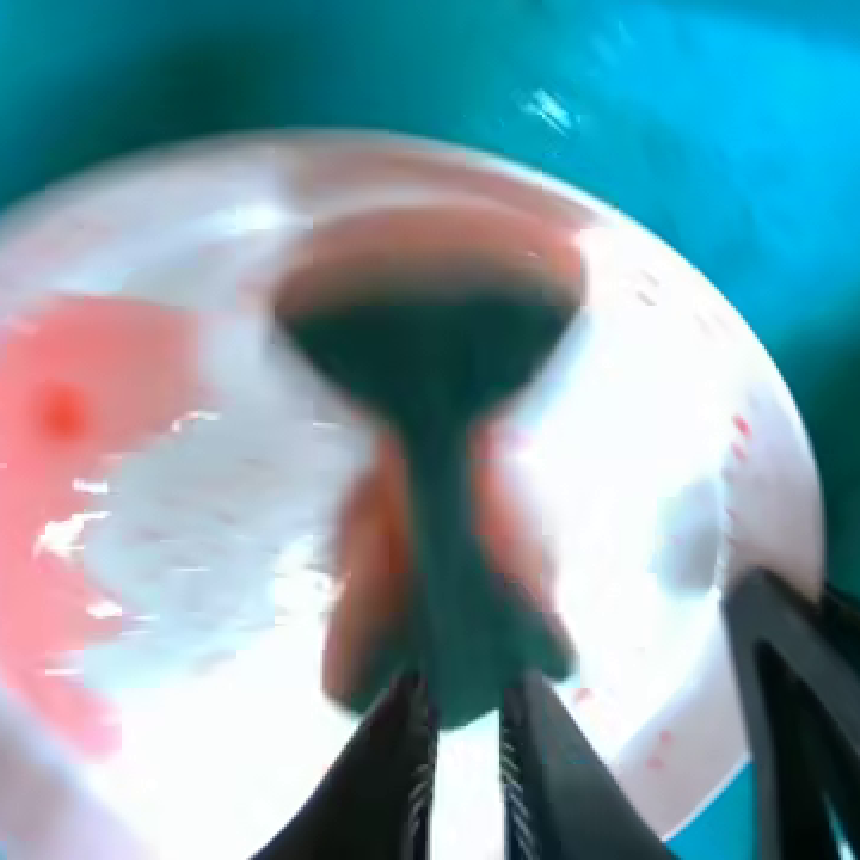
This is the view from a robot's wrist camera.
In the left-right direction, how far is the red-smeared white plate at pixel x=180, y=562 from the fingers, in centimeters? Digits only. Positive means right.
-5.8
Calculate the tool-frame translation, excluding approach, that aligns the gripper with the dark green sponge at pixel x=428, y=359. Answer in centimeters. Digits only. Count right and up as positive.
-0.7, 2.1
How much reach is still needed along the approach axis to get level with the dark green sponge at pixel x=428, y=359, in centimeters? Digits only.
6.5
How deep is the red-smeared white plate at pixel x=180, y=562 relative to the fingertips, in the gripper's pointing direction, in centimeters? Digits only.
5.9
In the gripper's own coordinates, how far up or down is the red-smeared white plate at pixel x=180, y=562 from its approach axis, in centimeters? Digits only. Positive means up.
-2.1
